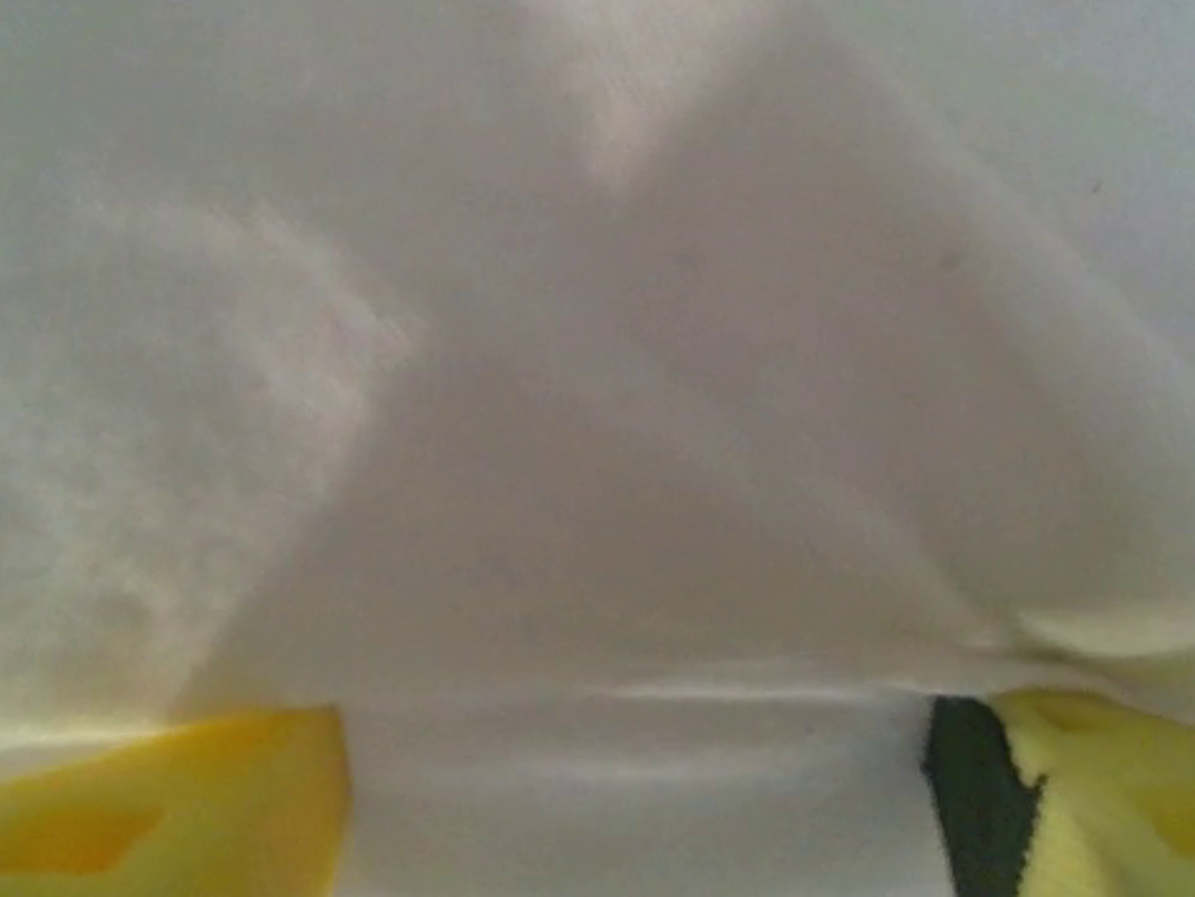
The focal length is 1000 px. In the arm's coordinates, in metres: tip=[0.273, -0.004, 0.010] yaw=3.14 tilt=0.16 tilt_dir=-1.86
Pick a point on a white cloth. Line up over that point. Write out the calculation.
White cloth: pixel (453, 281)
Going straight down, the gripper lands at: (637, 721)
Gap right in the picture: about -0.014 m
Gap up in the picture: about 0.043 m
Picture right, in the arm's axes = (cos(yaw), sin(yaw)) = (cos(3.14), sin(3.14)) = (-1.000, 0.002)
Picture up, in the arm's axes = (-sin(yaw), cos(yaw)) = (-0.002, -1.000)
Move = gap right * picture right + gap up * picture up = -0.014 * (-1.000, 0.002) + 0.043 * (-0.002, -1.000) = (0.014, -0.043) m
Target = tip + move = (0.273, -0.004) + (0.014, -0.043) = (0.287, -0.047) m
Length of the move = sqrt(0.014^2 + (-0.043)^2) = 0.045 m
Lined up before the move (within 0.02 m)? 0.045 >= 0.02, so no
